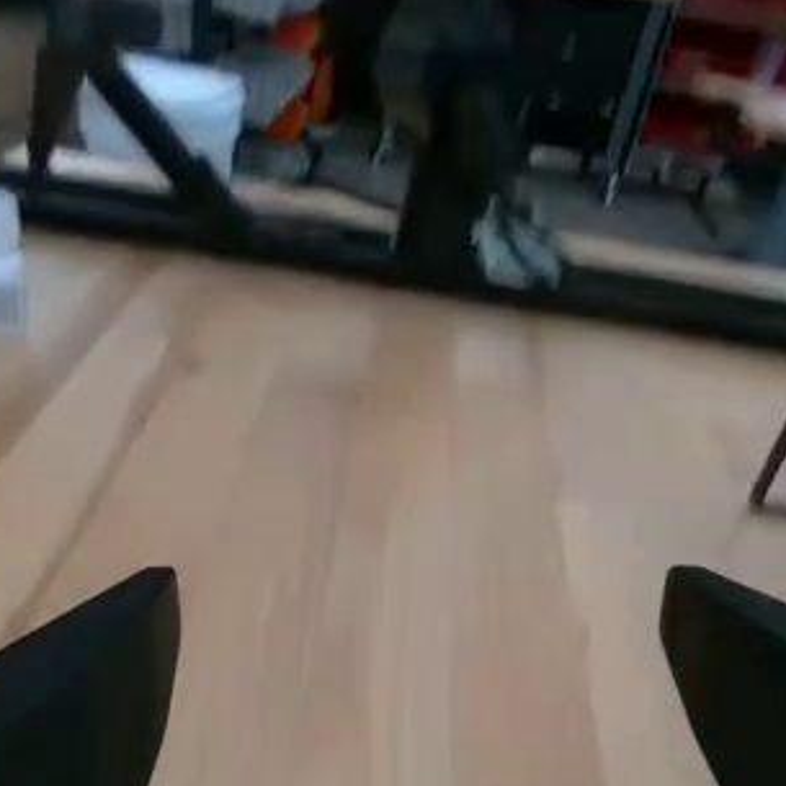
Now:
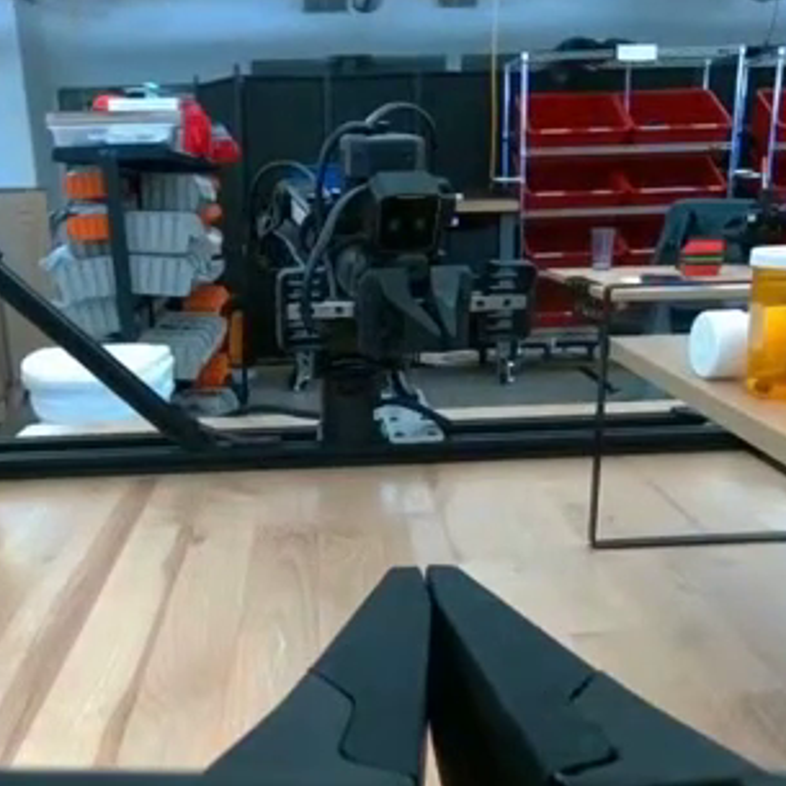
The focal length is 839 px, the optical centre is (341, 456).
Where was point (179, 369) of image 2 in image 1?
[249, 111]
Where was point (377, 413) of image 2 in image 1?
[477, 229]
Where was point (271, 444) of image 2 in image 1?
[325, 242]
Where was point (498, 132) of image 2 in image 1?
out of view
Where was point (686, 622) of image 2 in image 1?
out of view
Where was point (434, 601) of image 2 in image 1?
on the gripper
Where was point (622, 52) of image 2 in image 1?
out of view
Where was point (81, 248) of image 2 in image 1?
out of view
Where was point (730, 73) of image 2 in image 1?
out of view
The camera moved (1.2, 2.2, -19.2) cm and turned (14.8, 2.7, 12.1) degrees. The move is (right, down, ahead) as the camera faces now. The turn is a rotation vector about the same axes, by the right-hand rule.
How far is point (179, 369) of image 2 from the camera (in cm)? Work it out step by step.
In image 1: (249, 111)
Lens distortion: small
Without the rotation = (249, 111) rotated by (-14.8, -2.7, -12.1) degrees = (172, 370)
Parallax in x = 172 − 179 = -7 px, too small to triangulate
Depth ≈ 276.1 cm
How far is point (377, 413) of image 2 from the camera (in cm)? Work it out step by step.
In image 1: (477, 229)
Lens distortion: small
Without the rotation = (477, 229) rotated by (-14.8, -2.7, -12.1) degrees = (406, 432)
Parallax in x = 406 − 377 = 29 px
Pixels from centre = 406 − 341 = 65 px
Depth = (focal length × move right − pixels from centre × move ahead) ÷ parallax = (839 × 1.2 − 65 × (-19.2)) ÷ 29 = (1006.8 − (-1248)) ÷ 29 = 2254.8 ÷ 29 = 77.8 cm
